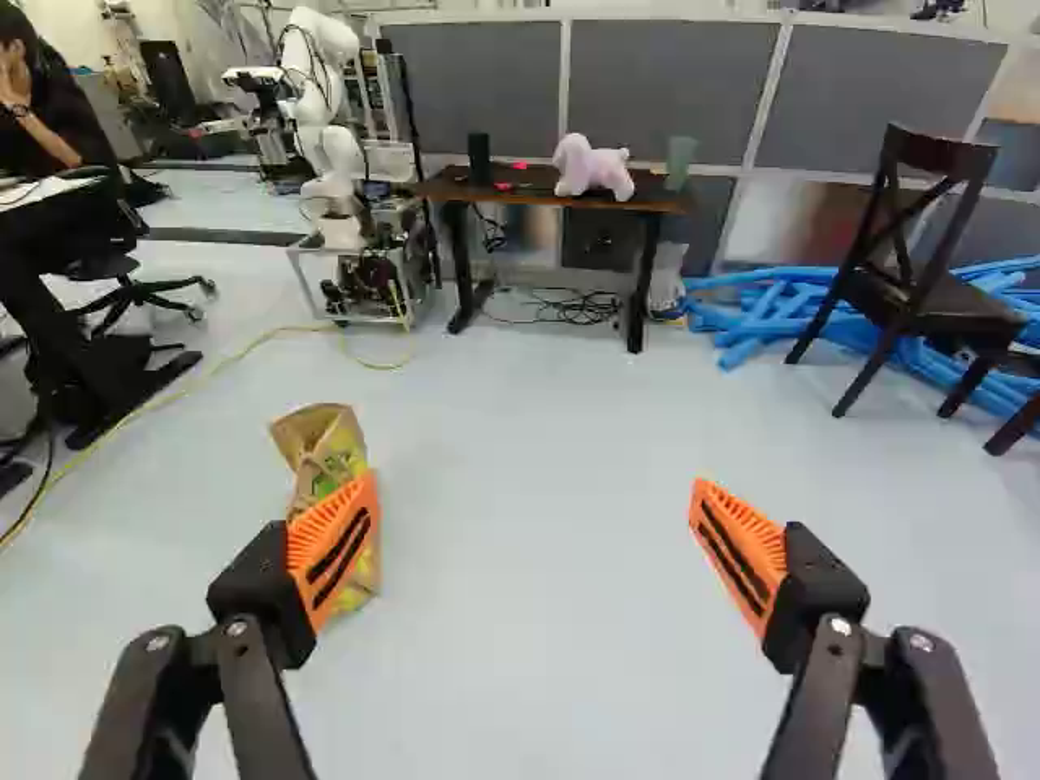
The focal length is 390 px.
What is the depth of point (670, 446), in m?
1.372
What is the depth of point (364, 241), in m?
1.664
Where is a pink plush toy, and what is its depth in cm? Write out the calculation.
Position in the image: (587, 166)
Edges: (552, 163), (625, 169)
Size in the image = √((625 - 552)² + (169 - 163)²) = 73 px
Physical size ≈ 26.2 cm
Depth = focal length · physical size / size in the image = 390 · 26.2 / 73 = 140.0 cm
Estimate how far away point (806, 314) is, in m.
1.836
